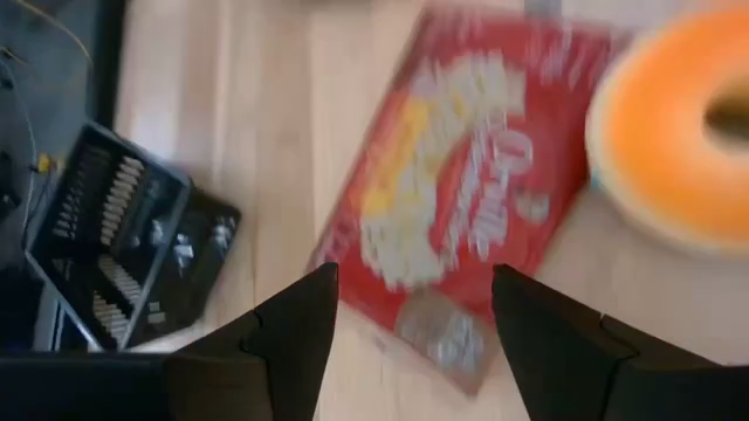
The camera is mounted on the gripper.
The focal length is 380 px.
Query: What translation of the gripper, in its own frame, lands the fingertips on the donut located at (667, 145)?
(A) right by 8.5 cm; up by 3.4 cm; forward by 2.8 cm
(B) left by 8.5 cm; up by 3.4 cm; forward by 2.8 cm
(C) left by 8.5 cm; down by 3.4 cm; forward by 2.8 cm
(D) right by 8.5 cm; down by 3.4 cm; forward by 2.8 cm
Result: A
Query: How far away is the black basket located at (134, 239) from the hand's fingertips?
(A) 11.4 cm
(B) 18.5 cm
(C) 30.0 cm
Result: C
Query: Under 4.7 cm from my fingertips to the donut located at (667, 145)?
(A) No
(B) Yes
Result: A
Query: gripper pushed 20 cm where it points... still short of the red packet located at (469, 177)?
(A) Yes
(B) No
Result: B
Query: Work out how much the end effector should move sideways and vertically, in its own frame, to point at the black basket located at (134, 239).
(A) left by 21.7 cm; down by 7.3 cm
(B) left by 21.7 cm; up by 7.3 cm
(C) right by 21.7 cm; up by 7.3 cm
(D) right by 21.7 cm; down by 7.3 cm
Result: A
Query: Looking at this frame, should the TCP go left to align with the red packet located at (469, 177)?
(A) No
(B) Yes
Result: A
